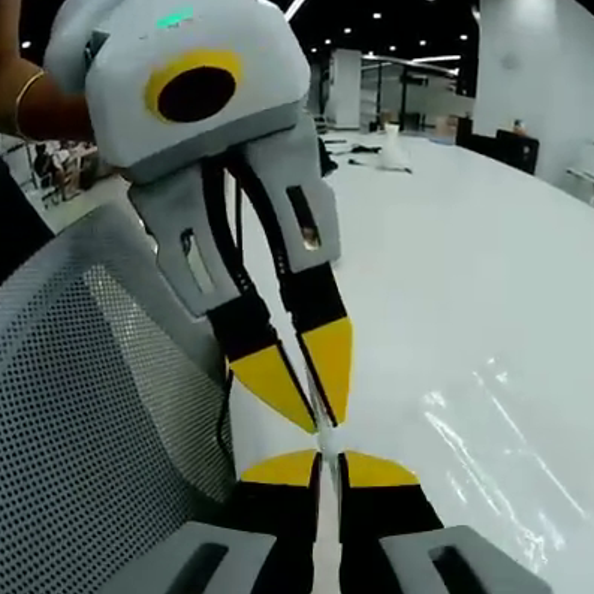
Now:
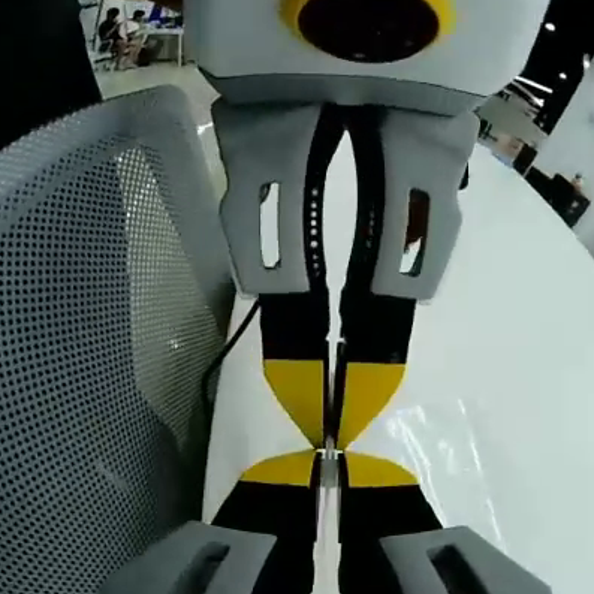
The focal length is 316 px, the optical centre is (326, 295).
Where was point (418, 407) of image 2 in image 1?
[433, 393]
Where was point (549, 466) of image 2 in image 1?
[590, 392]
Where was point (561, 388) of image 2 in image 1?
[572, 317]
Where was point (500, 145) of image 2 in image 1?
[439, 130]
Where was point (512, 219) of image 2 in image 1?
[467, 190]
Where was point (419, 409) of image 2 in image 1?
[435, 394]
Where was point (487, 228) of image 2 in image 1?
[444, 209]
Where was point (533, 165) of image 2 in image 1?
[473, 133]
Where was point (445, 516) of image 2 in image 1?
[496, 482]
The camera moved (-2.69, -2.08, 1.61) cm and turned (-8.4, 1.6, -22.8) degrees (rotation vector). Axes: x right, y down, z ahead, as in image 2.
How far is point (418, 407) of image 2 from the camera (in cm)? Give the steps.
In image 1: (433, 393)
Lens distortion: too large to triangulate
Depth by eye ~ 23.5 cm
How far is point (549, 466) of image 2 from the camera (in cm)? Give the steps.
In image 1: (590, 392)
Lens distortion: too large to triangulate
Depth by eye ~ 23.2 cm
